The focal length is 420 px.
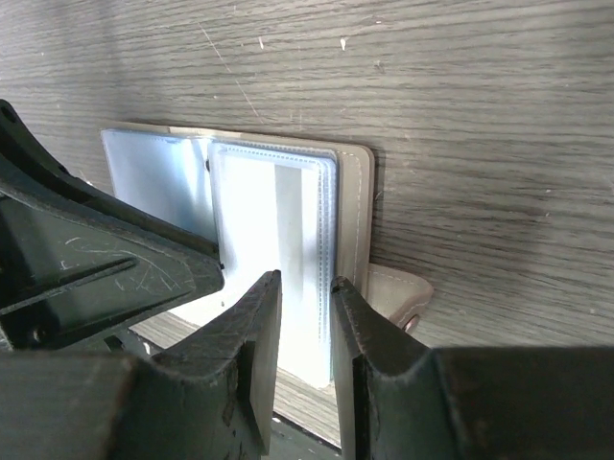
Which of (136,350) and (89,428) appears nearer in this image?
(89,428)

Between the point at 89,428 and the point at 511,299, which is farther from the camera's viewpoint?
the point at 511,299

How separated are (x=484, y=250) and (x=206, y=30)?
132 mm

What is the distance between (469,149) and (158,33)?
142 mm

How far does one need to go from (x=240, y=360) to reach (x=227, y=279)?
0.117 meters

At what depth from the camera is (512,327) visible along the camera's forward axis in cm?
12.5

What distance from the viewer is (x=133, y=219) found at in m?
0.175

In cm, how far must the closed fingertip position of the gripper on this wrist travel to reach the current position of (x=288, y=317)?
2.8

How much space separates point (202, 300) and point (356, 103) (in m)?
0.129

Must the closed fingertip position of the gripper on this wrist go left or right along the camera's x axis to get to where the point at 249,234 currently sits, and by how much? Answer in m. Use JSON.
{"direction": "left", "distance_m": 0.022}

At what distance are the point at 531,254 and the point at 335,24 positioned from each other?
9.1 centimetres

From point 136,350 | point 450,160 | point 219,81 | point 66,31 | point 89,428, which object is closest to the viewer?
point 89,428

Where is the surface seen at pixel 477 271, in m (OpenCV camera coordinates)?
(0.053, 0.013, 0.127)

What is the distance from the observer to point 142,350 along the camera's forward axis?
0.942 feet

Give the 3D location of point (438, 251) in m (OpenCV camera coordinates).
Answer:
(0.042, 0.007, 0.132)

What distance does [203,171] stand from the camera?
0.592 ft

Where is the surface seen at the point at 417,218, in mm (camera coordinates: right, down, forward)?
(36, -4, 134)

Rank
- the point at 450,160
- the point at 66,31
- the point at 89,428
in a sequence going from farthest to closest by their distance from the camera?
the point at 66,31 > the point at 450,160 > the point at 89,428

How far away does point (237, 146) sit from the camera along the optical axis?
0.162 meters

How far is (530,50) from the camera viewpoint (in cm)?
10.2

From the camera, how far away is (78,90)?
0.771 feet

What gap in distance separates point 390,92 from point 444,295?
0.221ft

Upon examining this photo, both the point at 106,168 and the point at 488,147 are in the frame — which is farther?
the point at 106,168

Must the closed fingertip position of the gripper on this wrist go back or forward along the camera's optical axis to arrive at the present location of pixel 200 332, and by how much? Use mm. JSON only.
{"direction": "back", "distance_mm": 57}

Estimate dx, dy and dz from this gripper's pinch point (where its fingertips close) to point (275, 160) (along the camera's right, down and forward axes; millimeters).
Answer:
(-10, -45, 1)

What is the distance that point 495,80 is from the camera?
109 millimetres

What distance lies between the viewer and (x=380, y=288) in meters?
0.148
